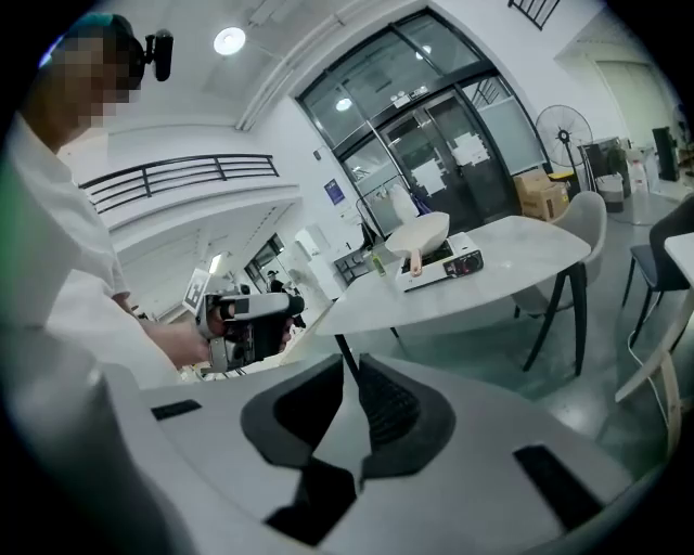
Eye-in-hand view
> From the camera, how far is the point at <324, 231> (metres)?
3.48 m
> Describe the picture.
A fisheye view over a gripper's black jaws shows a person in a white shirt holding a device beside a white table with a pan on a portable stove, in a room with large glass doors.
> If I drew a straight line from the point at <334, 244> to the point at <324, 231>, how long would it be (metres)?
0.36 m
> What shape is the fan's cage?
Round
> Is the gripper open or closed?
Slightly open
